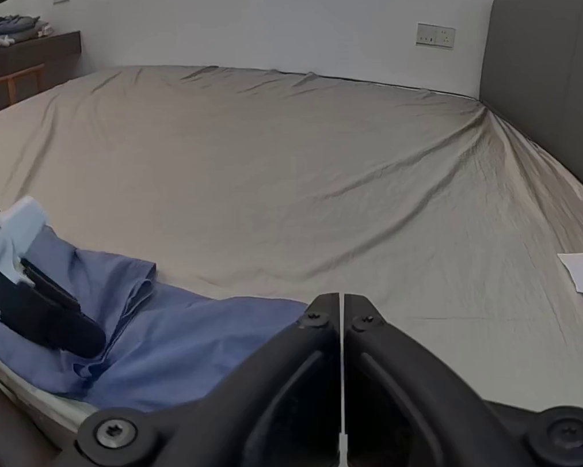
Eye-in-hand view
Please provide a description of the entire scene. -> A broad surface covered with a wrinkled beige cloth extends toward a pale wall, on which a double electrical outlet is mounted. A piece of blue fabric lies at the lower left, where a black and white device partly enters the view. The dark jaws of a gripper occupy the bottom of the image, and a dark grey panel stands at the upper right.
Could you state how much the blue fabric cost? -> The price of the blue fabric cannot be determined from the photo.
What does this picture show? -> The picture shows a dark gripper in front of a large surface draped in beige cloth, with a piece of blue fabric lying on the left.
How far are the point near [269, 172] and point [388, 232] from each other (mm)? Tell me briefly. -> roughly 262 millimeters
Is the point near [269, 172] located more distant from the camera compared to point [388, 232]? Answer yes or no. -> yes
